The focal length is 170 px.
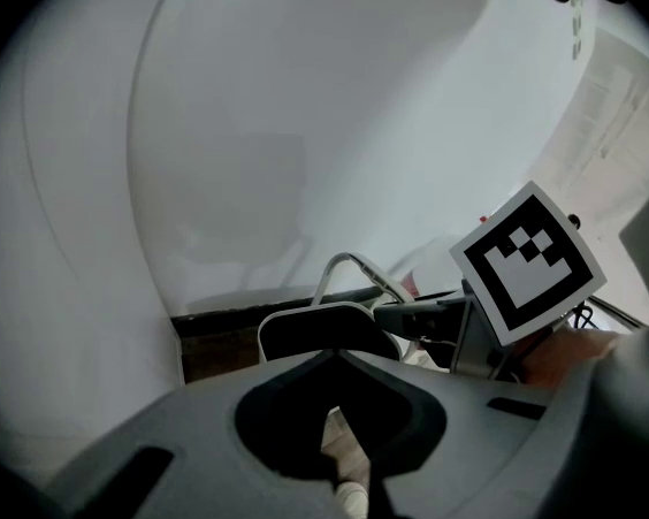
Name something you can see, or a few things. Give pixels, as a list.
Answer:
- container (315, 327)

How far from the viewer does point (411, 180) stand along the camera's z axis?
28.0cm

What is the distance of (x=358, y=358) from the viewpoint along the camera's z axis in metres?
0.088

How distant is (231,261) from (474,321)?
291 millimetres

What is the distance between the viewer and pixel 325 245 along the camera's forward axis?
322mm

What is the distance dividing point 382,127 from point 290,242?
8.30 inches

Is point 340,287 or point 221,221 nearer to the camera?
point 221,221

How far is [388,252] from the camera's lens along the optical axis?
461 mm

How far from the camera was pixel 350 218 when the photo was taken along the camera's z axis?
294 mm

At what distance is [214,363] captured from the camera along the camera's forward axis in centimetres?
32.0

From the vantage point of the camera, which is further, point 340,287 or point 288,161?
point 340,287

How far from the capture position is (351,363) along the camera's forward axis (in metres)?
0.082

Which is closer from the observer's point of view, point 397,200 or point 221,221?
point 221,221

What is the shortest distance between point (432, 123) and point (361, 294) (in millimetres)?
526

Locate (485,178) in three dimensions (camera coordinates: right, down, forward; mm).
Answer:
(485, -253, 386)

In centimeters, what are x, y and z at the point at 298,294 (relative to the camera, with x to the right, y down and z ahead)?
(-6.3, 8.4, 41.5)

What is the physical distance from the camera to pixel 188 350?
30.6 cm

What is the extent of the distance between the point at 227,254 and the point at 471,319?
282mm
